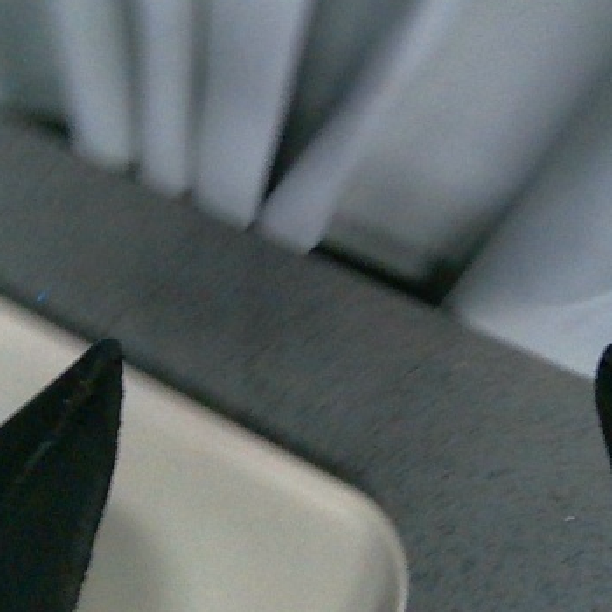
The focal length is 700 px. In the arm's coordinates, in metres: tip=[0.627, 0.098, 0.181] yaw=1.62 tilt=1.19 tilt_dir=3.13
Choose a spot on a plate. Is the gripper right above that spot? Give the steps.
Plate: pixel (270, 534)
Spot straight below the gripper: (236, 593)
Error right in the image ≈ 0.012 m
Error up in the image ≈ 0.020 m
Image right, in the arm's axes = (cos(yaw), sin(yaw)) = (cos(1.62), sin(1.62)) = (-0.049, 0.999)
Image up, in the arm's axes = (-sin(yaw), cos(yaw)) = (-0.999, -0.049)
Move = error right × image right + error up × image up = 0.012 × (-0.049, 0.999) + 0.020 × (-0.999, -0.049) = (-0.021, 0.011) m
Goal = tip + move = (0.627, 0.098) + (-0.021, 0.011) = (0.606, 0.109) m
Distance to move = √((-0.021)² + 0.011²) = 0.024 m
Lined up (within 0.02 m)? 0.024 ≥ 0.02, so no
